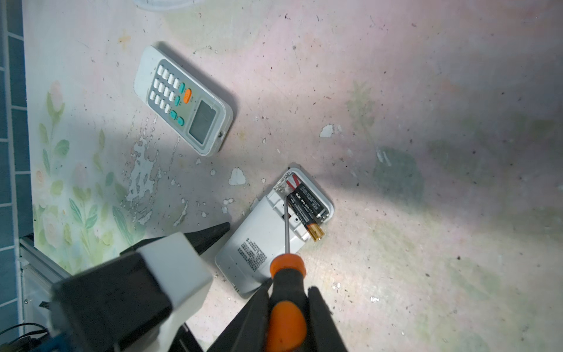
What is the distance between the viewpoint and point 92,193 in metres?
0.313

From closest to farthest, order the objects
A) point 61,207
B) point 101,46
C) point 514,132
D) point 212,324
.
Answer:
point 514,132 → point 212,324 → point 101,46 → point 61,207

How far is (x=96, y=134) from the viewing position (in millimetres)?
295

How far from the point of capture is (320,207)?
0.545 feet

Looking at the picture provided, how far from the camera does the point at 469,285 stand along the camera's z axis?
0.465 feet

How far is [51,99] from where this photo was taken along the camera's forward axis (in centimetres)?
33.3

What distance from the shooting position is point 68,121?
0.319 metres

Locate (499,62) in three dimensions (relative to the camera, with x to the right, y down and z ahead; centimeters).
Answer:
(13.4, -7.2, 12.5)

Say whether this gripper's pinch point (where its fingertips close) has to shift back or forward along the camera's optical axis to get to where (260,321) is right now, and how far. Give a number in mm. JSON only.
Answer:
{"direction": "back", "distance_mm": 31}

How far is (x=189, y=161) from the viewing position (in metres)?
0.230

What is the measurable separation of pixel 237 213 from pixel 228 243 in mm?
30

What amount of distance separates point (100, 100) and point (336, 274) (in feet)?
1.235

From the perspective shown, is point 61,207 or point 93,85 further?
point 61,207

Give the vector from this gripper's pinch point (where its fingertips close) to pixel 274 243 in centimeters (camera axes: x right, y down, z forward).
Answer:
(-1.0, 0.1, 8.9)

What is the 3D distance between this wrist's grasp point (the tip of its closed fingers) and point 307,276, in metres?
0.101

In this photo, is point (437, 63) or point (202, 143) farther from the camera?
point (202, 143)

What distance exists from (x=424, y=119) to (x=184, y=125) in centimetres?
21.6

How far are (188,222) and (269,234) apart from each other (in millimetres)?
117

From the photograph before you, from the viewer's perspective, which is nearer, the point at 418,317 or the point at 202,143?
the point at 418,317

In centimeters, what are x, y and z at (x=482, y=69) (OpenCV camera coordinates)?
(12.7, -7.0, 12.8)

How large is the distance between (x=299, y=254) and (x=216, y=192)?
0.109m

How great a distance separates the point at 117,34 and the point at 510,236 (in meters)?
0.442

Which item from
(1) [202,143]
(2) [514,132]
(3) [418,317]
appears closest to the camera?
(2) [514,132]

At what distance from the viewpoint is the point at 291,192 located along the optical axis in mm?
172

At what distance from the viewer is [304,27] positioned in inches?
6.59

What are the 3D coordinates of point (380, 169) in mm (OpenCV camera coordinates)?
(74, -11, 156)

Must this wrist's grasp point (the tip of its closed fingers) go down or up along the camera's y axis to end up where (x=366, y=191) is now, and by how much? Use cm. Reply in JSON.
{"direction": "up", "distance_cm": 4.5}
